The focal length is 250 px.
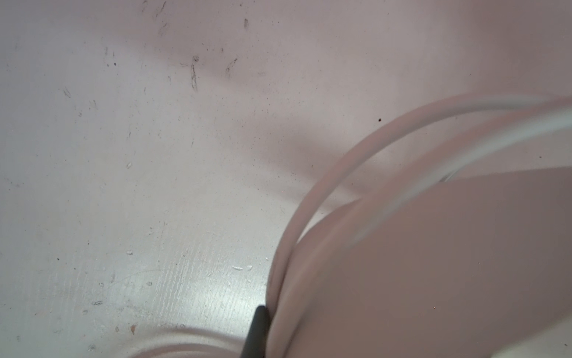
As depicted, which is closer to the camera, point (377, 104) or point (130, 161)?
point (130, 161)

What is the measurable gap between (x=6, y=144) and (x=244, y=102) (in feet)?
0.551

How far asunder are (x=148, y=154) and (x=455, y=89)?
260mm

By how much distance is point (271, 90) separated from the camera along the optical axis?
19.2cm

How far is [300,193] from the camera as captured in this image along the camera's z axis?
8.31 inches

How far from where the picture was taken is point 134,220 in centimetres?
18.6

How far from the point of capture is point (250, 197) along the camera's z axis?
0.663 feet

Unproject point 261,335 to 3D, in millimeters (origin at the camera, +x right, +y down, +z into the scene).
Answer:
(-8, 45, 76)

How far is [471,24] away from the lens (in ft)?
0.715

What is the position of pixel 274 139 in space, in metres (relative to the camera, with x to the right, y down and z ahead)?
(-0.009, -0.030, 0.199)

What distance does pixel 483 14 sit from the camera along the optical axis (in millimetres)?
219

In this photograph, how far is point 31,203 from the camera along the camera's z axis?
6.67 inches

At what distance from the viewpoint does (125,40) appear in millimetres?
166

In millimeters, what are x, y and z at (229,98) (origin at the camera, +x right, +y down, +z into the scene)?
(-44, -57, 187)

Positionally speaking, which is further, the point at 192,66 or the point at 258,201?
the point at 258,201

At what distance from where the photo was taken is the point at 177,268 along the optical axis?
199mm

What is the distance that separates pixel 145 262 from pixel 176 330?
6.5cm

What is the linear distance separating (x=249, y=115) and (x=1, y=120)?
0.169 meters

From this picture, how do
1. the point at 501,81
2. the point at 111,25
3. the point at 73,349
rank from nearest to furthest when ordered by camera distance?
the point at 111,25 < the point at 73,349 < the point at 501,81

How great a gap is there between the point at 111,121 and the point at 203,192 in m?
0.080

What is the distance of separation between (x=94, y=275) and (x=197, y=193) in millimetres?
102

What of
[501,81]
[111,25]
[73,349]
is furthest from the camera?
[501,81]
